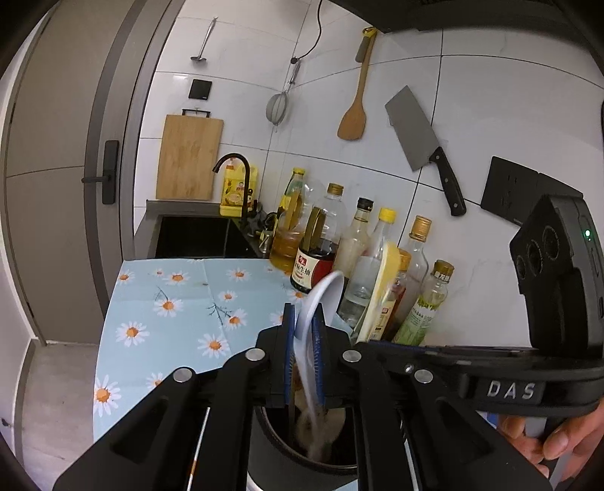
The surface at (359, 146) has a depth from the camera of 52 centimeters.
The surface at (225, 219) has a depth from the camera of 96 centimeters.
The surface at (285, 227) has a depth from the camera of 60 centimeters.
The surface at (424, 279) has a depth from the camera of 34 centimeters.
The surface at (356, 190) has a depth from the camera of 53 centimeters.
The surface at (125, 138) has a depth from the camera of 67 centimeters.
